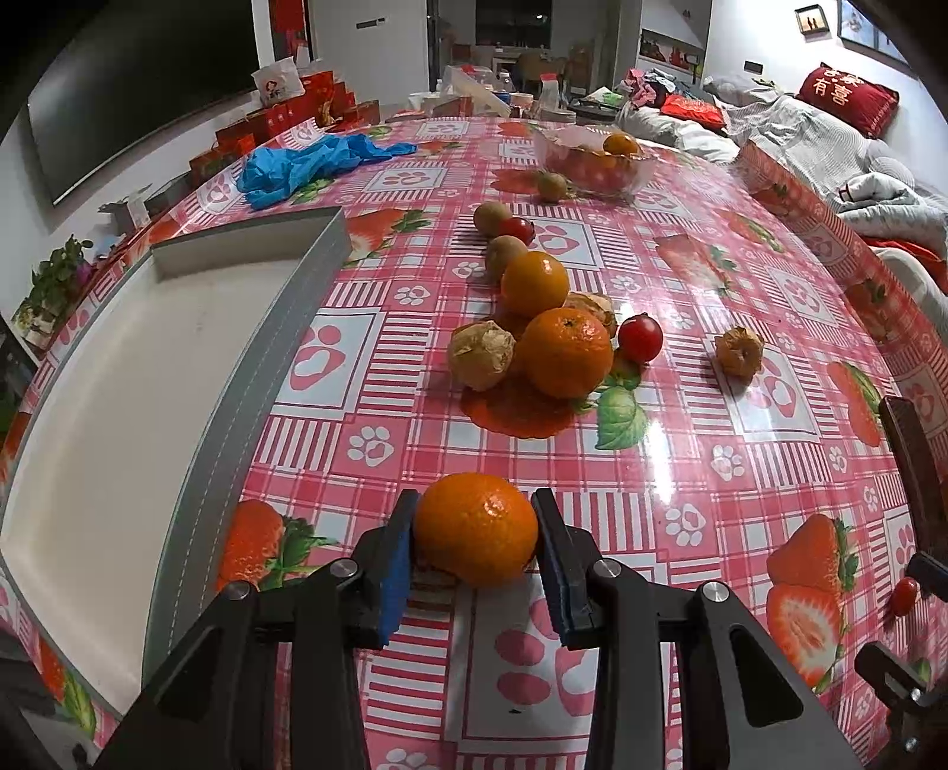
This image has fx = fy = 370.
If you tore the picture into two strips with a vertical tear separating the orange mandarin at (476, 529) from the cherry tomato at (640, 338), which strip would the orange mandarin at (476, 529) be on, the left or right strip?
left
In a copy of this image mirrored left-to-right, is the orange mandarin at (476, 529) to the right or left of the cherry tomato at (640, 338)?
right
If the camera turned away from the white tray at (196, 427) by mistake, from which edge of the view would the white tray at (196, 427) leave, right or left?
left
